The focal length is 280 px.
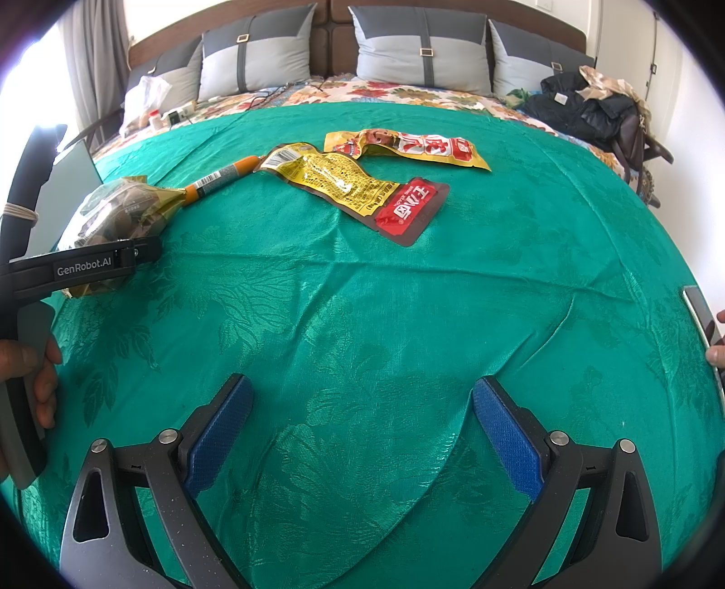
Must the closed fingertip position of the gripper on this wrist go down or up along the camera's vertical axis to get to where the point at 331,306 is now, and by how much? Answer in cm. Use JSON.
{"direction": "up", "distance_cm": 3.4}

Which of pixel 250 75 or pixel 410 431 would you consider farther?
pixel 250 75

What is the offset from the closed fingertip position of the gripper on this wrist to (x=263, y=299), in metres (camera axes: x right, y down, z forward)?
(-0.052, -0.037, 0.015)

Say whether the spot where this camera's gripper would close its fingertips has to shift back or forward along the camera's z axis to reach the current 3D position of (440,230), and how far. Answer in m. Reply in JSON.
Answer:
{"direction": "forward", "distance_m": 0.045}

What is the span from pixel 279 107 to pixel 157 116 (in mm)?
807

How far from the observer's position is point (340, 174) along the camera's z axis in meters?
0.196

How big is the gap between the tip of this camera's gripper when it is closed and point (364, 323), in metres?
0.026

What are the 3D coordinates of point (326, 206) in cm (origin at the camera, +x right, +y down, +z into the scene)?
(-2.3, -6.7, 19.1)

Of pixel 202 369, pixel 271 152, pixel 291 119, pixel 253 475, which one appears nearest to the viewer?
pixel 253 475

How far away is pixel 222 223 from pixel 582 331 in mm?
254

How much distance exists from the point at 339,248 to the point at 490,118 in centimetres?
43.1

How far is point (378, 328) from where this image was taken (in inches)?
5.20

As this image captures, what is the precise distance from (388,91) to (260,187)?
2.680 ft

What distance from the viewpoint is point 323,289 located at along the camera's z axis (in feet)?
0.481

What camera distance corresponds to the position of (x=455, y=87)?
82.4 cm

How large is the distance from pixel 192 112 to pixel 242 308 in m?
1.146

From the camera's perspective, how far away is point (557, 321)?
13.1 centimetres

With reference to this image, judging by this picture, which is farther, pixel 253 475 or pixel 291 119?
pixel 291 119

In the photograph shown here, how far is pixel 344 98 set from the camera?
2.157 ft

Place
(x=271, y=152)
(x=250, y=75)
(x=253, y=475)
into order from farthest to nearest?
1. (x=250, y=75)
2. (x=271, y=152)
3. (x=253, y=475)

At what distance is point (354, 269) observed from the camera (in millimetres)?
155

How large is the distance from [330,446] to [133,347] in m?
0.129

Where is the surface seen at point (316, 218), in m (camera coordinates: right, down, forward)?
(-0.029, -0.057, 0.184)

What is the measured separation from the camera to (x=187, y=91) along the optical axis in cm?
86.4

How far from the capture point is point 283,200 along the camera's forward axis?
0.201 meters

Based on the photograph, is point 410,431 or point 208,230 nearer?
point 410,431

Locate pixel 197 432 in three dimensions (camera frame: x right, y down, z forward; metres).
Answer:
(-0.050, 0.041, 0.069)
